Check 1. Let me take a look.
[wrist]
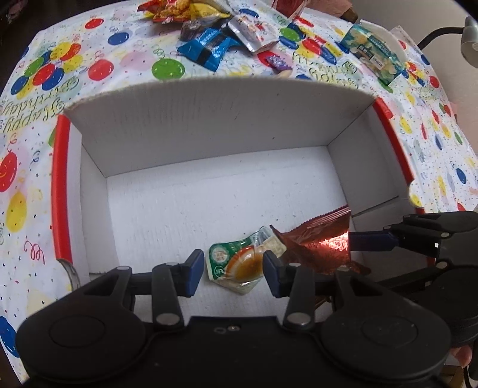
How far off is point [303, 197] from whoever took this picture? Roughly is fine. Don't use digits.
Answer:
ten inches
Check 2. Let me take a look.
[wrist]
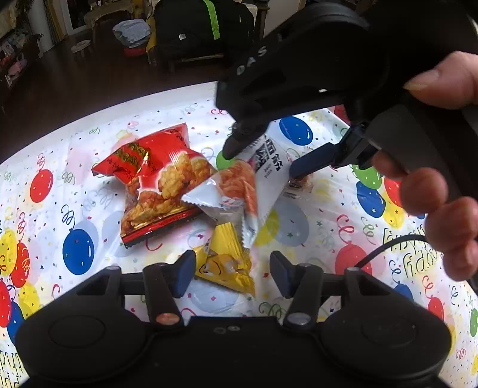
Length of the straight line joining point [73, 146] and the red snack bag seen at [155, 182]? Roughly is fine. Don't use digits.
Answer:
seven inches
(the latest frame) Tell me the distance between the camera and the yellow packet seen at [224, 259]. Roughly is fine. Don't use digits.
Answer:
six inches
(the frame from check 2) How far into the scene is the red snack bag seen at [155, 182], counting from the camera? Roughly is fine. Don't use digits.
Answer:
six inches
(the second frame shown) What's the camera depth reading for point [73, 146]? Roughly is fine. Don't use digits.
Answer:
nine inches
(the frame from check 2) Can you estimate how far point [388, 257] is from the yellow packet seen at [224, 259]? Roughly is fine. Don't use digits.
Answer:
seven inches
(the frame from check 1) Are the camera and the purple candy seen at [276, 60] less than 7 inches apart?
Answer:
no
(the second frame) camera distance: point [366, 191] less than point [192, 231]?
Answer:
no
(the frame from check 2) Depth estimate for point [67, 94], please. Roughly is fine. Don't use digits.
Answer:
fifty-four inches
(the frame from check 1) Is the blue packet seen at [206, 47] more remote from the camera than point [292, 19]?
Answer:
no
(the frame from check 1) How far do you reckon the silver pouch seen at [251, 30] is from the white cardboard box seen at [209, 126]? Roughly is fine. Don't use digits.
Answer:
nine inches
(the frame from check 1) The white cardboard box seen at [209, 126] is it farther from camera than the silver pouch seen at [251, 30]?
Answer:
no
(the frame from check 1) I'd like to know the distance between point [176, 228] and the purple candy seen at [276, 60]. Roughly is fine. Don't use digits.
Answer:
eleven inches
